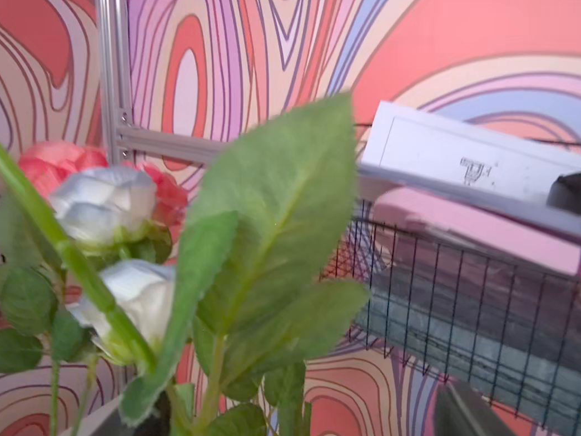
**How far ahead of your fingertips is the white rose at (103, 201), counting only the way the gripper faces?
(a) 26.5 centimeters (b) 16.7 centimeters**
(b) 16.7 centimeters

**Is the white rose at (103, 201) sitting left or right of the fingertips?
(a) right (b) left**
(b) left

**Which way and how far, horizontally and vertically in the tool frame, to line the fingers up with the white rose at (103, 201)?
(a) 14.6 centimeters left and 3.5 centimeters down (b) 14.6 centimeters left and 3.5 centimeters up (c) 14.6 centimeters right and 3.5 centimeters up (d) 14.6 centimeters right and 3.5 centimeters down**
(a) 14.6 centimeters left and 3.5 centimeters down

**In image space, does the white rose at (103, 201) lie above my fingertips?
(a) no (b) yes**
(b) yes

